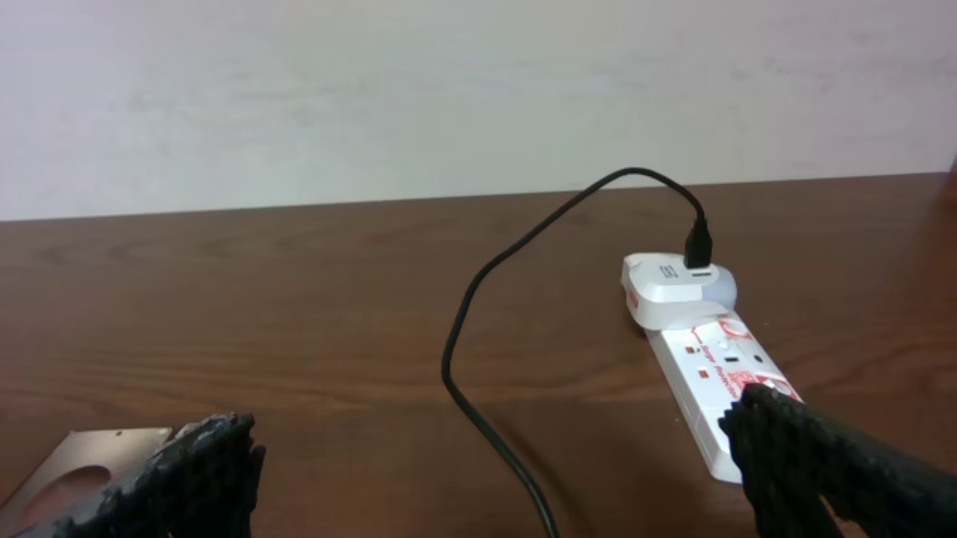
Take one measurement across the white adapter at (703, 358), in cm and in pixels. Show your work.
Real size ≈ 6.5 cm
Edges: (666, 377), (752, 335)
Size in pixels = √((752 − 666)² + (377 − 335)²) = 96 px
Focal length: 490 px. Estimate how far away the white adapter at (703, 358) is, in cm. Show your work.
Depth = focal length × real size ÷ size in pixels = 490 × 6.5 ÷ 96 = 33.2 cm
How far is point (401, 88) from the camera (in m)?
0.55
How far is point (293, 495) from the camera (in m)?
0.27
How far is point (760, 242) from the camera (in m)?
0.48
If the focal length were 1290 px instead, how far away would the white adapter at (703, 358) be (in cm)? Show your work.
Depth = focal length × real size ÷ size in pixels = 1290 × 6.5 ÷ 96 = 87.3 cm
